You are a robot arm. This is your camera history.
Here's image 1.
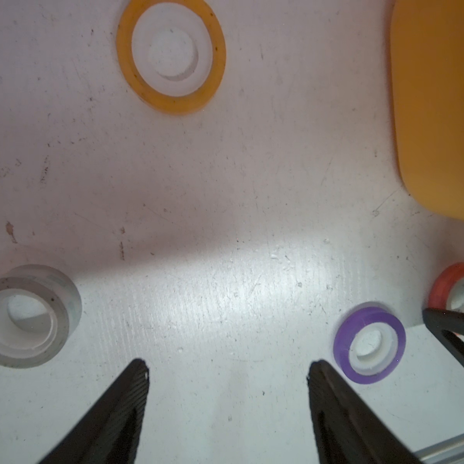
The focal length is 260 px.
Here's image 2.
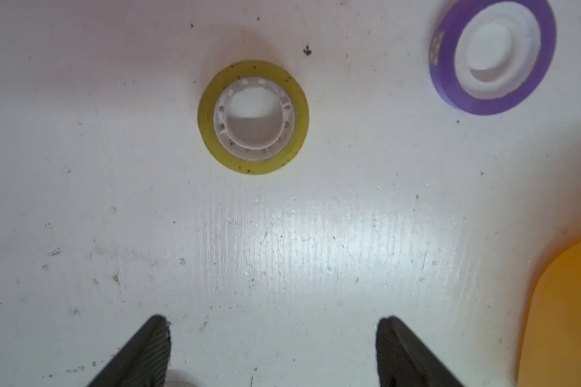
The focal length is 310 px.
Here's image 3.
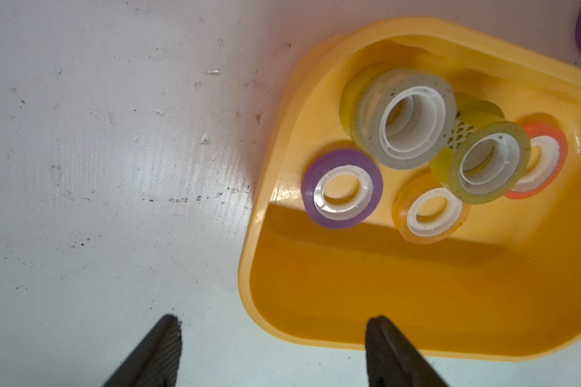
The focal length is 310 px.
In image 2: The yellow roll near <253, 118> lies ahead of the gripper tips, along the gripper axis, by 3.3 inches.
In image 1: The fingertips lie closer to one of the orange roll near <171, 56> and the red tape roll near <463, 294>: the orange roll.
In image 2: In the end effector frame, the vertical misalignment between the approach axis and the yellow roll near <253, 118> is 1.5 inches up.
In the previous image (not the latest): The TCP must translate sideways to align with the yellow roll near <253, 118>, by 0.3 inches left.
